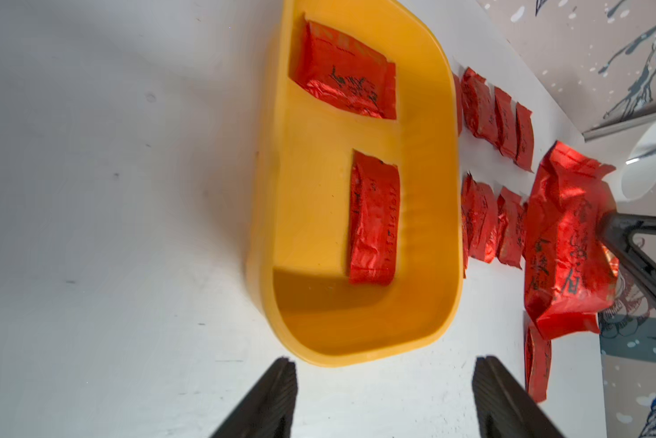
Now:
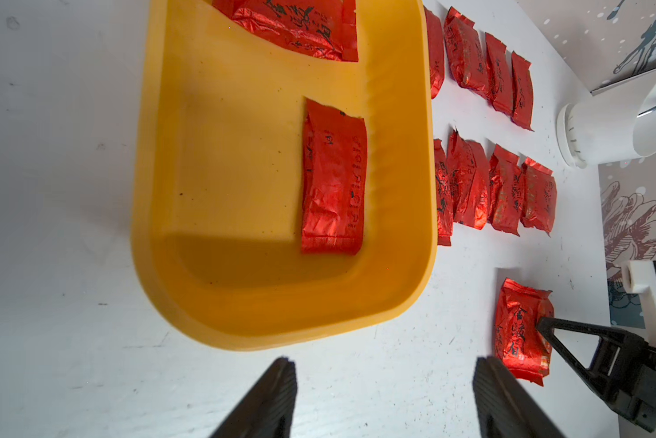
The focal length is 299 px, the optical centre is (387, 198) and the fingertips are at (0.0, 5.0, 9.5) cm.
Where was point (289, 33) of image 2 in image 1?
[346, 99]
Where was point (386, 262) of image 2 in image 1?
[415, 293]
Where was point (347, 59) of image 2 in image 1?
[387, 117]
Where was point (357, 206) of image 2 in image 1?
[392, 243]
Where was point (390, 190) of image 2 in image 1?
[418, 229]
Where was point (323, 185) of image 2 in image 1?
[368, 225]
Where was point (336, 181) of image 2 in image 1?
[377, 222]
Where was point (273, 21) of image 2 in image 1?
[335, 89]
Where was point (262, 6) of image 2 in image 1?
[328, 78]
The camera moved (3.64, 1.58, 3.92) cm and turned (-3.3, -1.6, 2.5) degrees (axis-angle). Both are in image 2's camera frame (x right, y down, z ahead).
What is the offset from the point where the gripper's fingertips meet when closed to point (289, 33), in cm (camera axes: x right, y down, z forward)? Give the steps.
In image 1: (346, 99)
Lens distortion: small
With the camera's turn undone = (346, 99) rotated by (3.3, 1.6, -2.5) degrees = (349, 82)
Parallax in x = 349 - 289 = 60 px
Pixels from centre = 349 - 387 = -38 px
Depth = (focal length * move right - pixels from centre * move ahead) / parallax = (299 * 3.64 - (-38) * 3.92) / 60 = (1088.36 - (-148.96)) / 60 = 1237.32 / 60 = 20.6 cm
Right of the camera: about -6.8 cm
Down from the camera: about -10.6 cm
From the fingertips = (right, down, depth) - fingertips = (-6.8, -10.6, 20.6) - (0.0, 5.0, 9.5) = (-6.8, -15.6, 11.1) cm
Between the fingers? no
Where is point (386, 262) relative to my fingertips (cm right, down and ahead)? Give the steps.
In image 1: (415, 293)
Lens distortion: small
With the camera's turn undone = (415, 293) rotated by (3.3, 1.6, -2.5) degrees = (427, 273)
Parallax in x = 427 - 386 = 41 px
Pixels from centre = 427 - 387 = 40 px
Depth = (focal length * move right - pixels from centre * move ahead) / parallax = (299 * 3.64 - 40 * 3.92) / 41 = (1088.36 - 156.8) / 41 = 931.56 / 41 = 22.7 cm
Right of the camera: about -0.1 cm
Down from the camera: about 4.6 cm
From the fingertips = (right, down, depth) - fingertips = (-0.1, 4.6, 22.7) - (0.0, 5.0, 9.5) = (-0.1, -0.4, 13.2) cm
Between the fingers? no
